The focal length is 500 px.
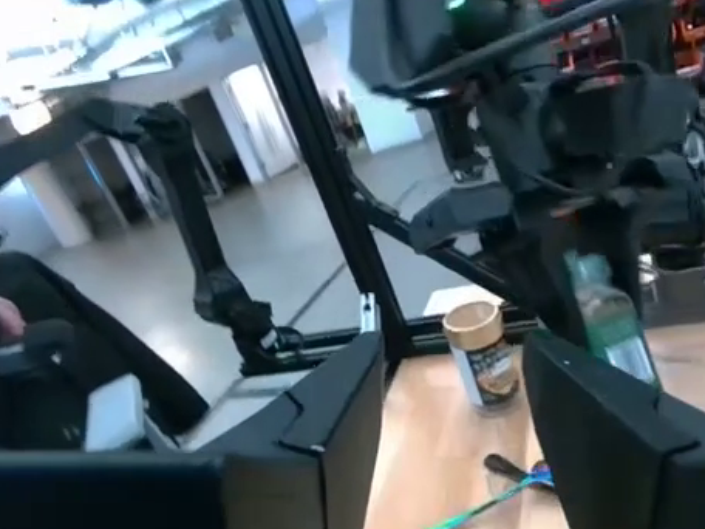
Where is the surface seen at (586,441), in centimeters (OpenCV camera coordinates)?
(3.7, 2.8, 7.5)

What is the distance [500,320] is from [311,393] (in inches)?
17.52

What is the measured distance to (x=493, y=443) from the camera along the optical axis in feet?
1.578

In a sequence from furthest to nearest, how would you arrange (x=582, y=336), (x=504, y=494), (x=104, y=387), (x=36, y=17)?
(x=36, y=17)
(x=104, y=387)
(x=504, y=494)
(x=582, y=336)

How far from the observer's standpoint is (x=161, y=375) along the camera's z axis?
130.5 centimetres

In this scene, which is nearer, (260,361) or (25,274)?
(260,361)

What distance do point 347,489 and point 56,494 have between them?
0.044 meters

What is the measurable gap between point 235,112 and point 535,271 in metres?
5.362

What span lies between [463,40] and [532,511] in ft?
1.186

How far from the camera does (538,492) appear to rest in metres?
0.409

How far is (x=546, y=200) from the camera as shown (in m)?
0.253

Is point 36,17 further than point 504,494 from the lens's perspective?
Yes

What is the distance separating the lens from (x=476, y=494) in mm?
435

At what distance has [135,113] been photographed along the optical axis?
671mm

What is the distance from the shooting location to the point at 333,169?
0.595 m

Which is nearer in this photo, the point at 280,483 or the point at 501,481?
the point at 280,483

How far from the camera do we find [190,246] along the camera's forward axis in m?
0.703

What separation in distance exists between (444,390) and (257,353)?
32.7 centimetres

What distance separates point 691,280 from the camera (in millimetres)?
517

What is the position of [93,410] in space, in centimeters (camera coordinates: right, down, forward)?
(-51.0, 29.0, 104.3)

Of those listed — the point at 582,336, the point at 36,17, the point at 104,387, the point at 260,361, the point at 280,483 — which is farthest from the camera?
the point at 36,17

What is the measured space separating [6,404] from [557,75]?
4.180 ft

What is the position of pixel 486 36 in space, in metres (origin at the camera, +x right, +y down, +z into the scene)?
(0.068, -0.115, 0.245)
